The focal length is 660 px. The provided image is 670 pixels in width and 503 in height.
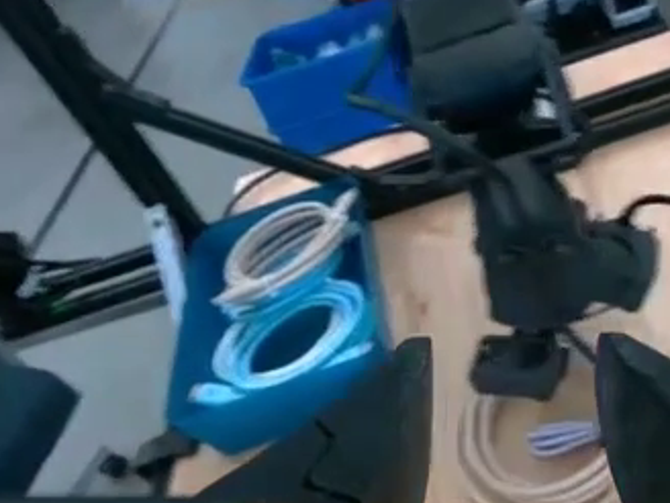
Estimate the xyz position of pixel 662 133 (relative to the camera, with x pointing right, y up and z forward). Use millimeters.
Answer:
(344, 124, 646)

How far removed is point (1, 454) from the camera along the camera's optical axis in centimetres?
122.2

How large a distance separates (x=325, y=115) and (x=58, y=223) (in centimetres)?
136.0

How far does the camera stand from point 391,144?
83.6cm

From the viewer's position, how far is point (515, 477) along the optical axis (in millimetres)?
452

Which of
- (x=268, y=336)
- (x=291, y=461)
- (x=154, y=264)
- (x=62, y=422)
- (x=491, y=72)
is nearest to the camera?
(x=291, y=461)

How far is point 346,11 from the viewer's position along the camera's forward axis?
2.575m

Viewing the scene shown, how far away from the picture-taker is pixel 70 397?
1327 mm

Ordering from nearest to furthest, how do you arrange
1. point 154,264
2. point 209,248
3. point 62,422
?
point 209,248, point 154,264, point 62,422

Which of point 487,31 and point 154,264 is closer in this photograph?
point 487,31

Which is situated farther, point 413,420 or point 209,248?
point 209,248

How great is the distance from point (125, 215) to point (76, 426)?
1054 millimetres

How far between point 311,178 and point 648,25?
1962 mm

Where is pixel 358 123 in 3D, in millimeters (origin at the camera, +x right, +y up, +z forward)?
(95, 469, 2437)

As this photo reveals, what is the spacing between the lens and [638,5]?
2142 mm

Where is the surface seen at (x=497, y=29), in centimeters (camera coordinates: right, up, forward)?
(8.7, 11.9, 34.3)

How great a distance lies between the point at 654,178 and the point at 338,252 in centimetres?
31.9

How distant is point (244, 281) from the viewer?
63.0 centimetres

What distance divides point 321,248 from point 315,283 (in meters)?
0.033

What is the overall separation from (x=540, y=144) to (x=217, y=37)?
159.21 inches

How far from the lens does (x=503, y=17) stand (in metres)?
0.343

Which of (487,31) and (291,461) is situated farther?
(487,31)

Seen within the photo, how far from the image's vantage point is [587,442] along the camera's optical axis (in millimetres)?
440
